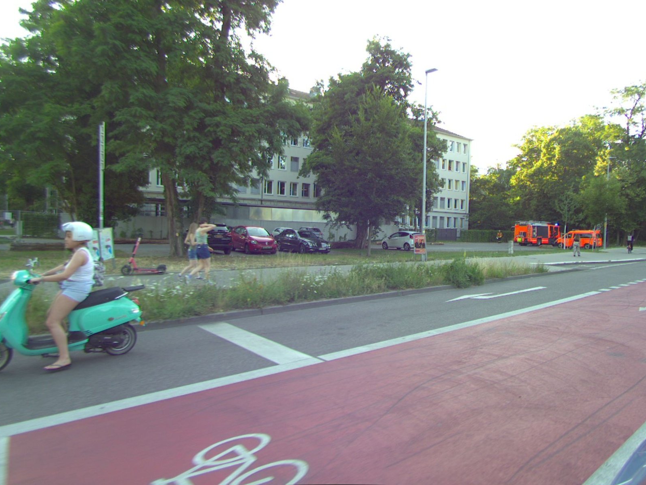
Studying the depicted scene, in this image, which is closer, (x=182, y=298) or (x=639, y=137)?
(x=182, y=298)

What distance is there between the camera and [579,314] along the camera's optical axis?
7565mm

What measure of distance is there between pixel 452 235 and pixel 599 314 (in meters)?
50.4

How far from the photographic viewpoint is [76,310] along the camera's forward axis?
4.98m

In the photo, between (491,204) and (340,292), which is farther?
(491,204)

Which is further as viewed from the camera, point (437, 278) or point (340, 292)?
point (437, 278)

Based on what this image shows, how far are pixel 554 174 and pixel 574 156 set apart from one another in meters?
5.60

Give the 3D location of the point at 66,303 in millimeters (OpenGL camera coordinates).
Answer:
(-3012, -693, -4855)

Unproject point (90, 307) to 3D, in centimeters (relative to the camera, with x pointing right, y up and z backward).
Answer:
(-285, -77, -504)

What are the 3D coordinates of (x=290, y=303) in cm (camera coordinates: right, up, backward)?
(-68, -123, -851)

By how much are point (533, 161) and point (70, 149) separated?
72.9m

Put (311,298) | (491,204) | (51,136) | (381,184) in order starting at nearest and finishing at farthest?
1. (311,298)
2. (51,136)
3. (381,184)
4. (491,204)

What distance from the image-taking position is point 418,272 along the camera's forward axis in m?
11.9

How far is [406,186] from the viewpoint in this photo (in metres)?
20.4

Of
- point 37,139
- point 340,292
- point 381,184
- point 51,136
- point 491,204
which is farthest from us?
point 491,204

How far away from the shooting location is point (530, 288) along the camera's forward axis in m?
11.4

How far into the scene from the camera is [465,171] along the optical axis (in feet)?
231

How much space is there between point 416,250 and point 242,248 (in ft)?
33.0

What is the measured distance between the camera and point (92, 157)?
18.0 metres

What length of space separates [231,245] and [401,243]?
46.1ft

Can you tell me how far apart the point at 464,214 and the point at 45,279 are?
67.5 meters

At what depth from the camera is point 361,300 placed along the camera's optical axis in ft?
31.1

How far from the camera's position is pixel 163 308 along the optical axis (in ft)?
23.6
